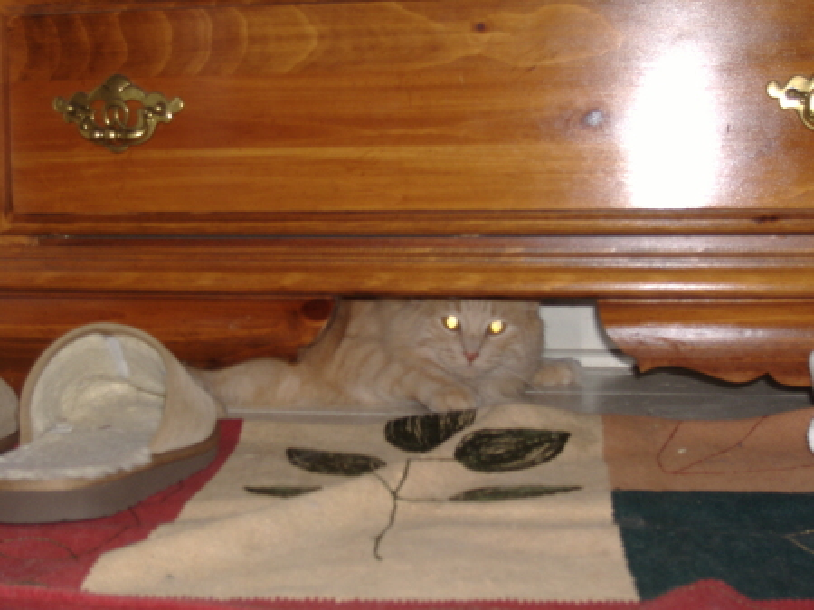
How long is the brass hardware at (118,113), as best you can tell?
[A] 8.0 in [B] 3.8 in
[B]
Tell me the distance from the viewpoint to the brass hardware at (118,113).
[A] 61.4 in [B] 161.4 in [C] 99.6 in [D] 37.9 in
[D]
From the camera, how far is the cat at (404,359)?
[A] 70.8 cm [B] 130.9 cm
[B]
